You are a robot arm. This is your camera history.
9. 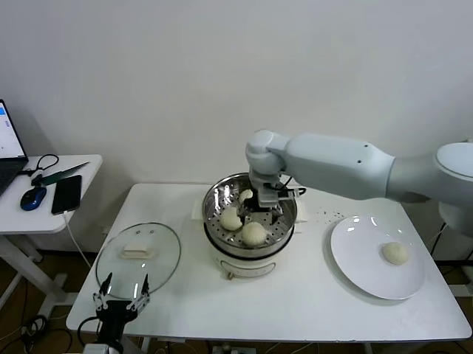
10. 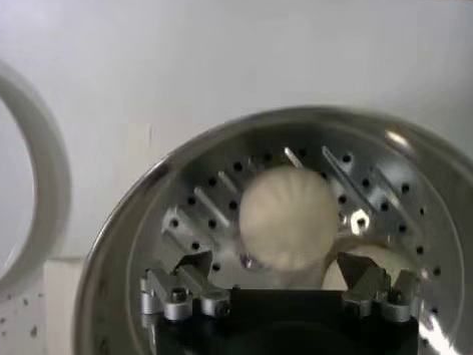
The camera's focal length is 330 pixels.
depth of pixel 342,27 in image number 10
38.8 centimeters
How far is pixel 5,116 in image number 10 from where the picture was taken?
39.3 centimeters
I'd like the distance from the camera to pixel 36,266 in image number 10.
43.8 centimeters
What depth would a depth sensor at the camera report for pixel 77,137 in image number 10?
41.5 centimeters
